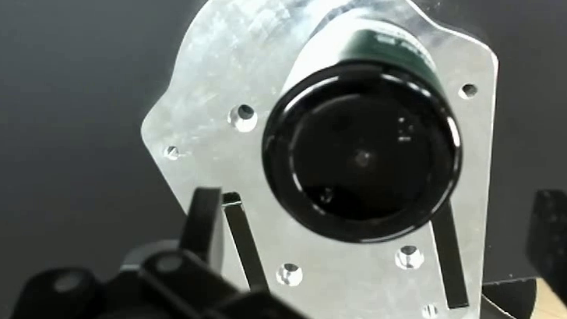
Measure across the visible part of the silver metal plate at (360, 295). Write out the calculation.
Actual size ≈ 18.4 cm
Edges: (142, 135), (489, 160)
Apparent size = √((489 - 142)² + (160 - 135)²) = 348 px
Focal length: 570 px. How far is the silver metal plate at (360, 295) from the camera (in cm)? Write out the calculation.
Depth = focal length · actual size / apparent size = 570 · 18.4 / 348 = 30.1 cm
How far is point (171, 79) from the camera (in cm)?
32.1
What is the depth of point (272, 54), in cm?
28.7
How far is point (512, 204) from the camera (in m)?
0.319
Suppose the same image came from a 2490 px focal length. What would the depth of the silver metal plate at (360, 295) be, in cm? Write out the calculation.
Depth = focal length · actual size / apparent size = 2490 · 18.4 / 348 = 131.7 cm
